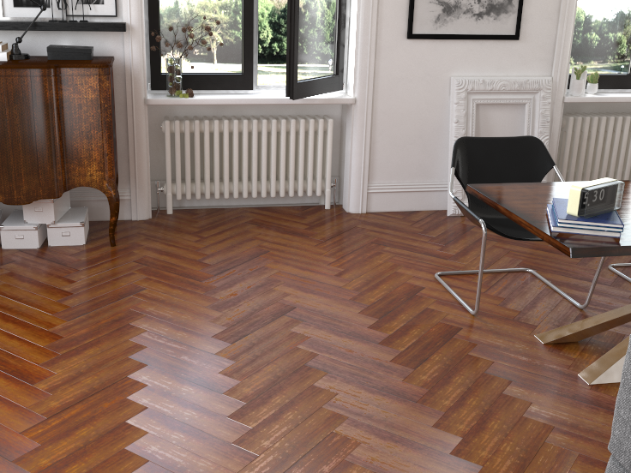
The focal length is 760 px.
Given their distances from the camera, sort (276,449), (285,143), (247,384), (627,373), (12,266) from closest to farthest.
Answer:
(627,373)
(276,449)
(247,384)
(12,266)
(285,143)

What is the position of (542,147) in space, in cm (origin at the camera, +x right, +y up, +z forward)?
(134, 53, 456)

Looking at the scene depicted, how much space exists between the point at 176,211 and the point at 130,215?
1.30 feet

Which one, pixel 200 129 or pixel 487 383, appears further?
pixel 200 129

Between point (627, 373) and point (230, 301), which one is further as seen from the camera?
point (230, 301)

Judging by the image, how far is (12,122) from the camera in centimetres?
461

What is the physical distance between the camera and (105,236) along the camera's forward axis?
525 centimetres

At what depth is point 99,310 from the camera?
160 inches

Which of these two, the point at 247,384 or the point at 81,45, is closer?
the point at 247,384

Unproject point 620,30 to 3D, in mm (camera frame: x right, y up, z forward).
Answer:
(2491, 1688, 6325)

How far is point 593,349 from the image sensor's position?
384 centimetres

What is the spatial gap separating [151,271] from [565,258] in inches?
107

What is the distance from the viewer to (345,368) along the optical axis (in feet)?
11.6

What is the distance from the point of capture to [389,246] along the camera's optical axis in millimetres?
5256

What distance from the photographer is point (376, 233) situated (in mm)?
5525

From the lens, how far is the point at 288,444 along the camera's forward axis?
2939mm

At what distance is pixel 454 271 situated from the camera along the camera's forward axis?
478cm

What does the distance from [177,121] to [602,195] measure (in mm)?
3370

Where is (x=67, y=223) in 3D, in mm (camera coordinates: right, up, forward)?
(-1654, 88, 5003)

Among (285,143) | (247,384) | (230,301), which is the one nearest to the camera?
(247,384)

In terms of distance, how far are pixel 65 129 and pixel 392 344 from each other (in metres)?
2.49

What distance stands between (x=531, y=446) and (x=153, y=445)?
1.47 metres

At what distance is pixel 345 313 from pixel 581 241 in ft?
4.82
